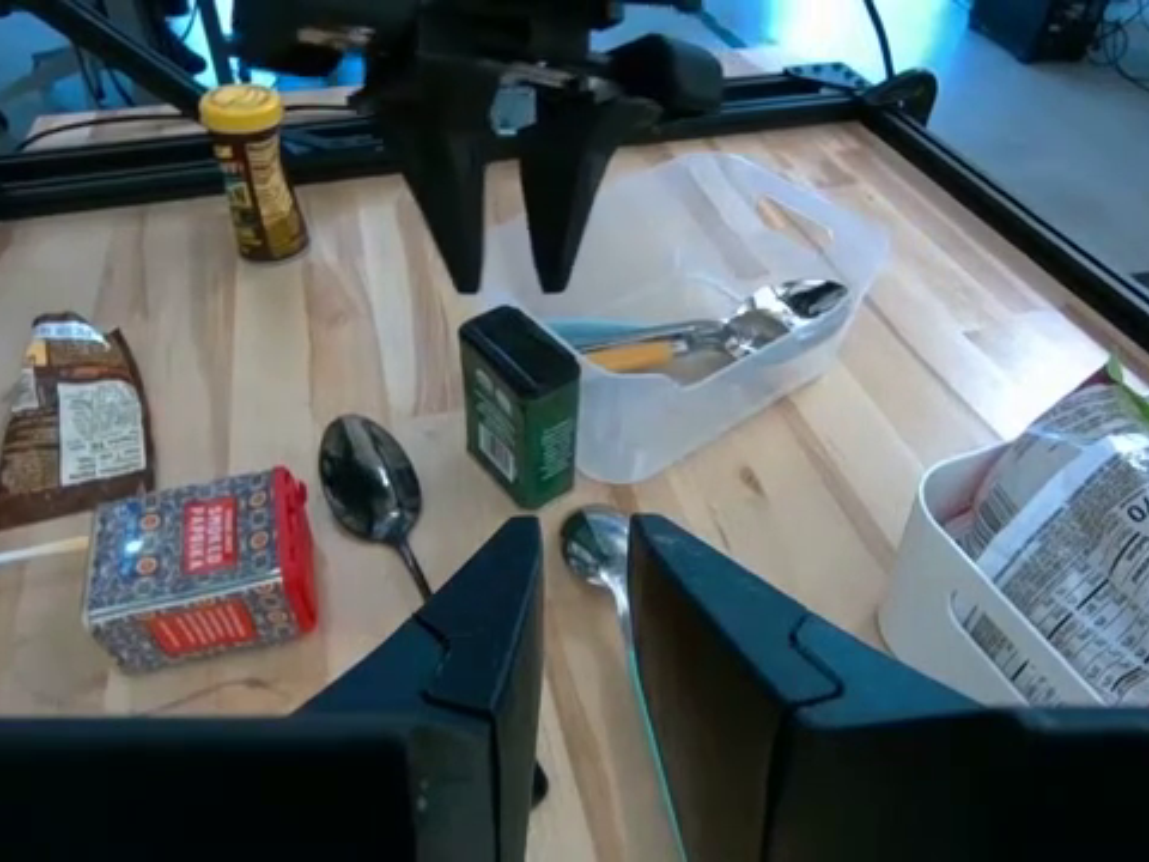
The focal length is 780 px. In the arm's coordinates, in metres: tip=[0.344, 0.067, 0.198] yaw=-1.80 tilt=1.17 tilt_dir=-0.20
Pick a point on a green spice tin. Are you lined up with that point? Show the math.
Green spice tin: at (523, 408)
Spot straight below the gripper: below the picture
Gap right in the picture ≈ -0.021 m
Gap up in the picture ≈ 0.180 m
Picture right, in the arm's axes = (cos(yaw), sin(yaw)) = (cos(-1.80), sin(-1.80)) = (-0.227, -0.974)
Picture up, in the arm's axes = (-sin(yaw), cos(yaw)) = (0.974, -0.227)
Move = gap right × picture right + gap up × picture up = -0.021 × (-0.227, -0.974) + 0.180 × (0.974, -0.227) = (0.180, -0.020) m
Goal = tip + move = (0.344, 0.067) + (0.180, -0.020) = (0.524, 0.047) m
Length of the move = √(0.180² + (-0.020)²) = 0.181 m
Lined up (within 0.02 m)? 0.181 ≥ 0.02, so no
